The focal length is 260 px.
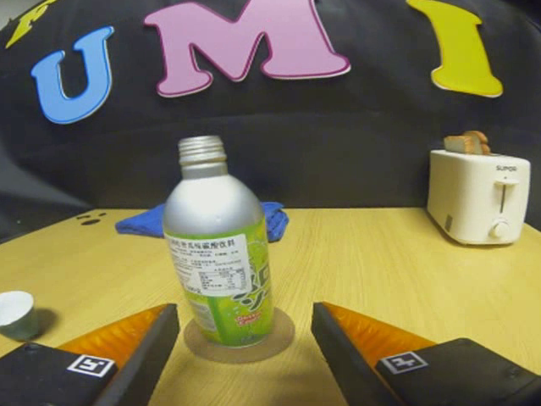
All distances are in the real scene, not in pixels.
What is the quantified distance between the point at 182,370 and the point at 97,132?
612 mm

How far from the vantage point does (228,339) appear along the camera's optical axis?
0.548 feet

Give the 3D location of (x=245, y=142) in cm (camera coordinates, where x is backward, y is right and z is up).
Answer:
(-48.2, -4.5, 13.2)

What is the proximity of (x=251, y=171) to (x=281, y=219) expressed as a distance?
5.47 inches

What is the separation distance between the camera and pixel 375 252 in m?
0.33

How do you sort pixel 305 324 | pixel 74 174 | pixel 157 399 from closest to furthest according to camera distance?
1. pixel 157 399
2. pixel 305 324
3. pixel 74 174

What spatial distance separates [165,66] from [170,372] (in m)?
0.55

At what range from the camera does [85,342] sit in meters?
0.07

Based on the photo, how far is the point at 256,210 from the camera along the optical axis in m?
0.16

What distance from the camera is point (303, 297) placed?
0.804 feet

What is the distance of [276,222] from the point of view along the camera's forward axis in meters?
0.43

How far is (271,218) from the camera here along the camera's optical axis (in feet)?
1.43

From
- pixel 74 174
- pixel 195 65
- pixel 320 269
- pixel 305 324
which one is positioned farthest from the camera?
pixel 74 174

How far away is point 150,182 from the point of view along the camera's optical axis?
56.4 centimetres

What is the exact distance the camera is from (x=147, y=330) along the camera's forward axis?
9.8 cm

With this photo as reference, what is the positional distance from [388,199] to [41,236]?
0.89m

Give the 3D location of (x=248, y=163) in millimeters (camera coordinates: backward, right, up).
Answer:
(-504, -42, 90)

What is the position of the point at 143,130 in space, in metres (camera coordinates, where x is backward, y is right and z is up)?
(-0.490, -0.271, 0.189)

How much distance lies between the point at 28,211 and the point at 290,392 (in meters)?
0.92

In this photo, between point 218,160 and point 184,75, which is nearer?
point 218,160

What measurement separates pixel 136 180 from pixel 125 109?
0.21m

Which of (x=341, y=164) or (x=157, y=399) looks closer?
(x=157, y=399)

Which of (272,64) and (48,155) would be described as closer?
(272,64)
